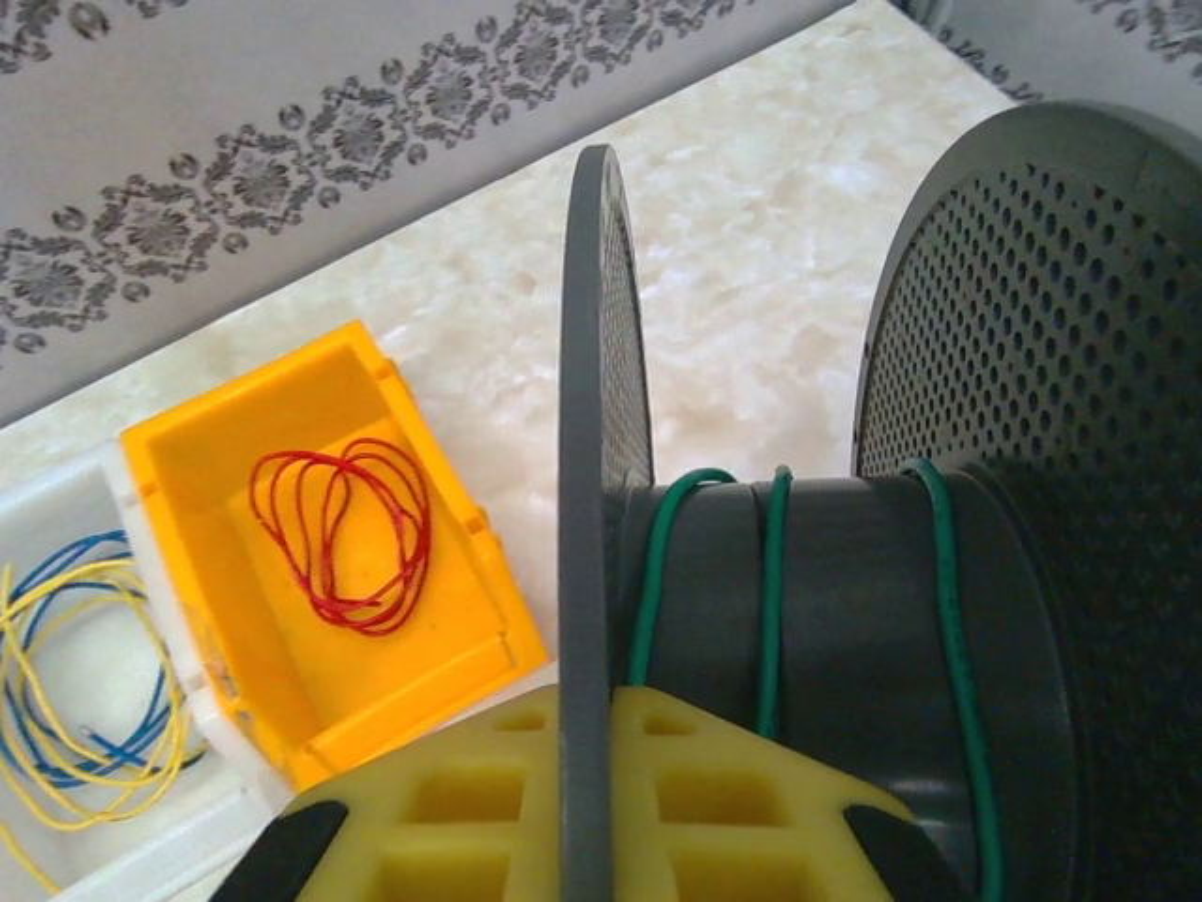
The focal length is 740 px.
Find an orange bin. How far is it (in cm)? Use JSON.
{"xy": [327, 696], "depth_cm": 35.5}
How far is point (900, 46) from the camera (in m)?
0.541
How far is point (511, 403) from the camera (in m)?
0.425
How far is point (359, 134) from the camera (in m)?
0.416
